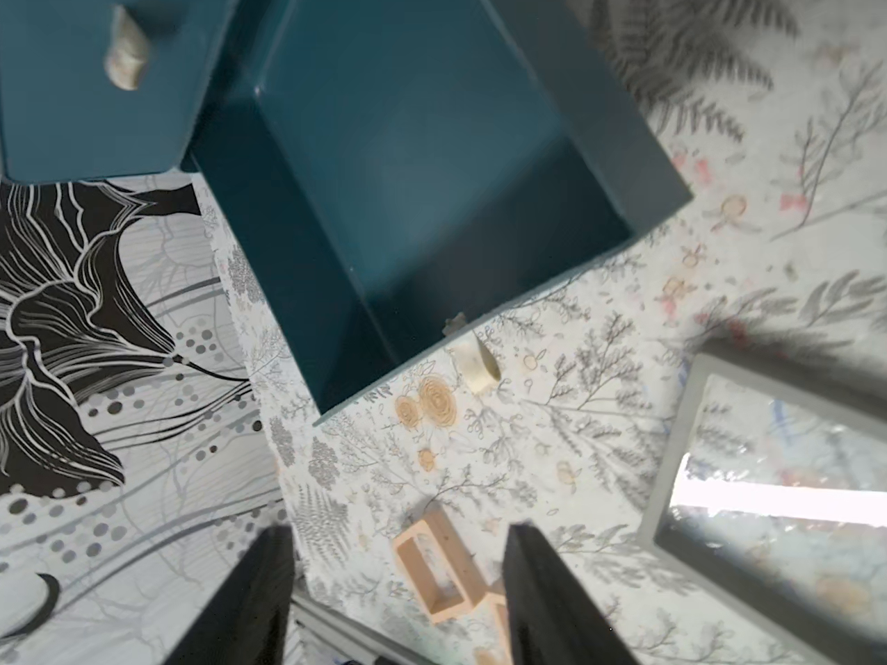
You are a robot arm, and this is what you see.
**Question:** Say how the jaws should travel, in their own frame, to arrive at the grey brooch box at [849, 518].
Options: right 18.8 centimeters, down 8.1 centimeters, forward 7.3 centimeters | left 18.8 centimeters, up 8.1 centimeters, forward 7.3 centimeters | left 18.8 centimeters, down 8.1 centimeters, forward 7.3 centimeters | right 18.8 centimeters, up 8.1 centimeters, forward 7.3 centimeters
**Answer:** right 18.8 centimeters, down 8.1 centimeters, forward 7.3 centimeters

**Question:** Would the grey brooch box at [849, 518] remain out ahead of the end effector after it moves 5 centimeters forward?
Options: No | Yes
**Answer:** Yes

